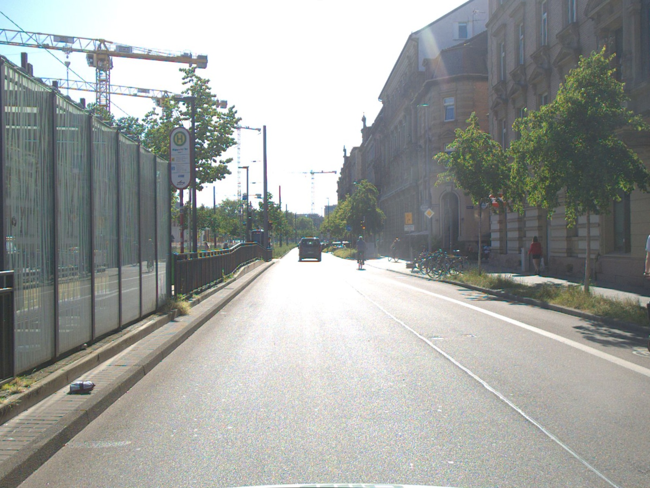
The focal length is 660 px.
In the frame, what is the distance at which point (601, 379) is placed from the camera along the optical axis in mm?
7711

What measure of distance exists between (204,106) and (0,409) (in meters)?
14.4

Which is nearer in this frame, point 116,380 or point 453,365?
point 116,380

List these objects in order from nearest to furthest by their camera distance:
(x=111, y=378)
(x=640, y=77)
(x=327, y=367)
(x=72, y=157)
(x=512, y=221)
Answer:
(x=111, y=378) < (x=72, y=157) < (x=327, y=367) < (x=640, y=77) < (x=512, y=221)

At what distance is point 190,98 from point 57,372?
1307cm

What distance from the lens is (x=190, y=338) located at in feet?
33.5

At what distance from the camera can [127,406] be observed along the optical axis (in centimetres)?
597

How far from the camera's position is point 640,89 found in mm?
17894

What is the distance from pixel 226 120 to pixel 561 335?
10.9 m

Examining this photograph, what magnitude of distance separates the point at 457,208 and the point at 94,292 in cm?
4665

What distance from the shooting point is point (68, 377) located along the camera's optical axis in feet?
20.6

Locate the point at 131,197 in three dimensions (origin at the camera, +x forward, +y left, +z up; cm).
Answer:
(988, 292, 68)

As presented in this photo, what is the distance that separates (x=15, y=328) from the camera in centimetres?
537

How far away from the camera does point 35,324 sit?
6.26 meters

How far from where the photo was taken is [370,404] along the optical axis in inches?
247

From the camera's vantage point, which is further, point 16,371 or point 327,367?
point 327,367

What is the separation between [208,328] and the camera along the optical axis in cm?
1150

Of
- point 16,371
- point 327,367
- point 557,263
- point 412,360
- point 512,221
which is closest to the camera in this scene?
point 16,371

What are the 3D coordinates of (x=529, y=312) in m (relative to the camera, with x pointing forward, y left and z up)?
(15.30, -4.76, -1.51)

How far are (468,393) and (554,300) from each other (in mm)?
10992

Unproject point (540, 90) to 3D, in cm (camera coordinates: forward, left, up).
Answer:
(2855, -936, 634)

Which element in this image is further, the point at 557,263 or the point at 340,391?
the point at 557,263

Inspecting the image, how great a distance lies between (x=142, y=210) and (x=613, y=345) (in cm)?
762
